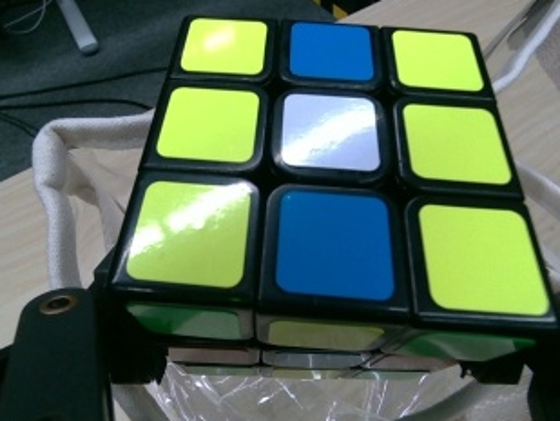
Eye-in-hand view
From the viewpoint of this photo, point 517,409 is 23.0 centimeters away.
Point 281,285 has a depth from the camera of 6.2 centimeters.
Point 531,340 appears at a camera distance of 6.2 centimeters.
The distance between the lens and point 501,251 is 6.7 centimeters.
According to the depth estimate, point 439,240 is 6.7 centimeters from the camera.
